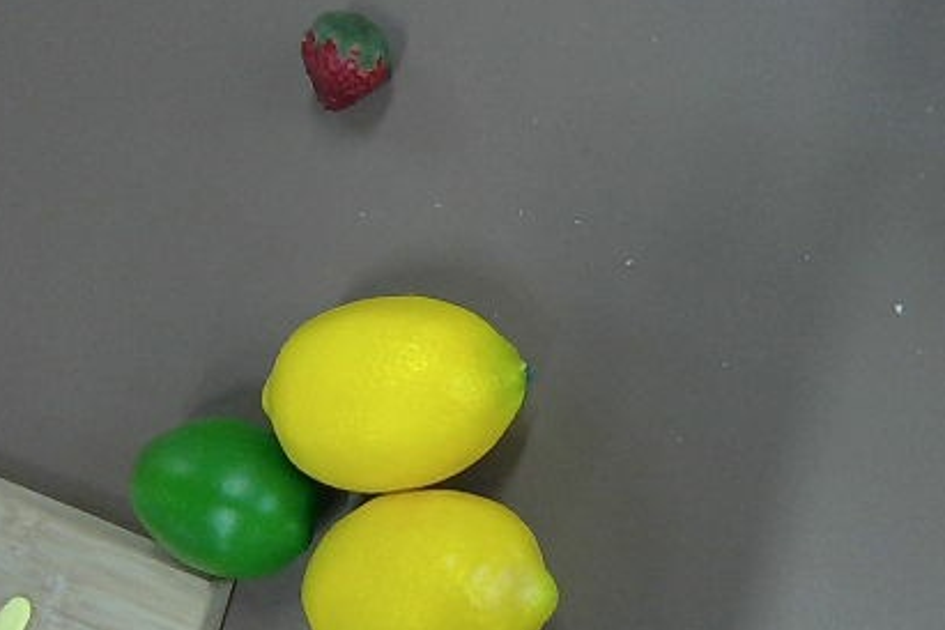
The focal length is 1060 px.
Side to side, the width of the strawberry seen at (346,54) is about 3 centimeters.
